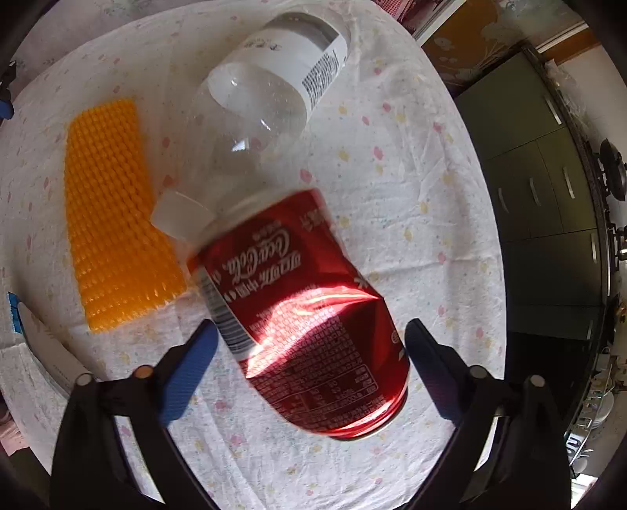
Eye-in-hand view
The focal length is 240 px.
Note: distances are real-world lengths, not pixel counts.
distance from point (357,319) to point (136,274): 103 mm
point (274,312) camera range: 77 mm
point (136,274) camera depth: 95 mm
